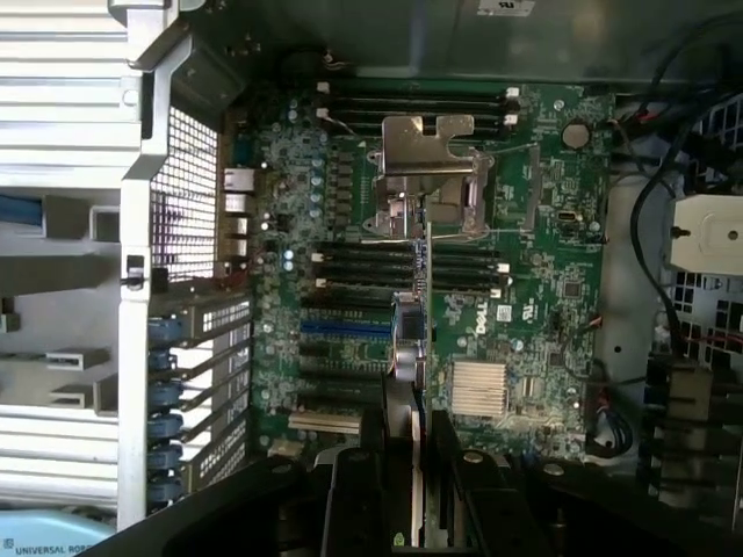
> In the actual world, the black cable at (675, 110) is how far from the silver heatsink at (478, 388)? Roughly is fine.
approx. 263 millimeters
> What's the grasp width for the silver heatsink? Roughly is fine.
approx. 42 millimeters
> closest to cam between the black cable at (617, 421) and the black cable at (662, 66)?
the black cable at (662, 66)
